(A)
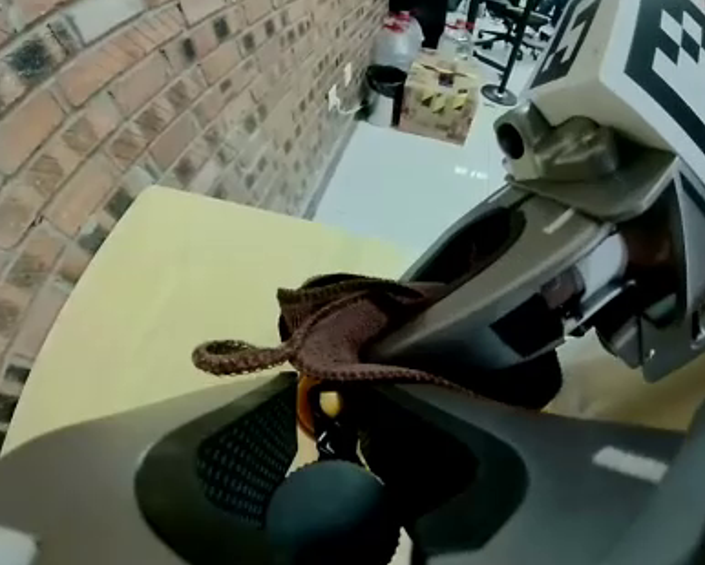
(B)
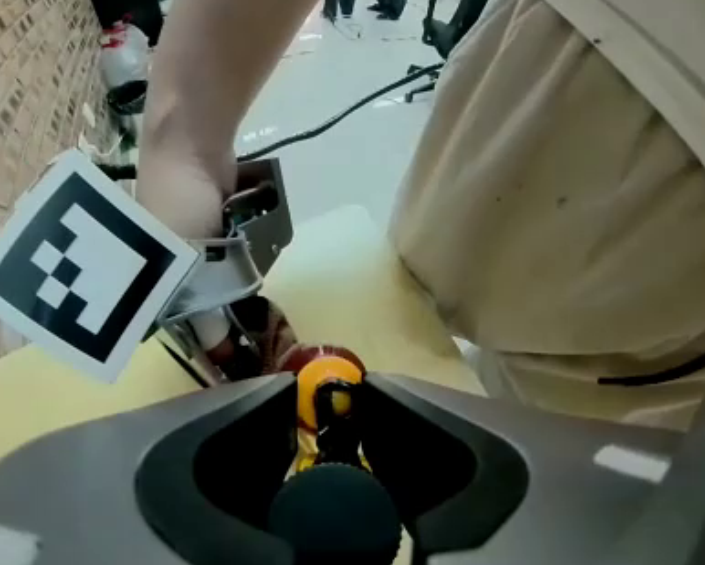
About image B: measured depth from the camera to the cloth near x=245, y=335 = 15.2 centimeters
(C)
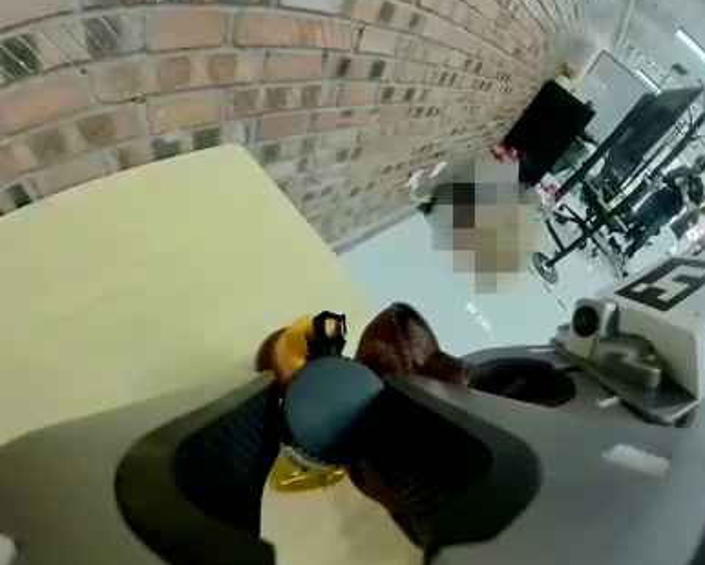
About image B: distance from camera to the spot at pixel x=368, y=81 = 158.8 centimeters
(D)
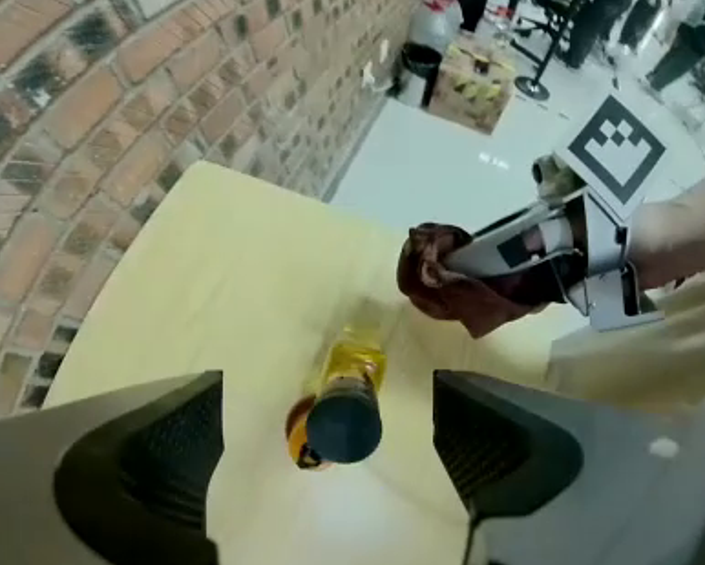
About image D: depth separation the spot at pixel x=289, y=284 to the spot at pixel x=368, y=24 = 42.0 centimeters
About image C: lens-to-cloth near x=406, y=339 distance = 12.1 centimeters
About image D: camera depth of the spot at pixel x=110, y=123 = 23.3 centimeters
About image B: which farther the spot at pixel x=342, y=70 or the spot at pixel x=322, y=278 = the spot at pixel x=342, y=70
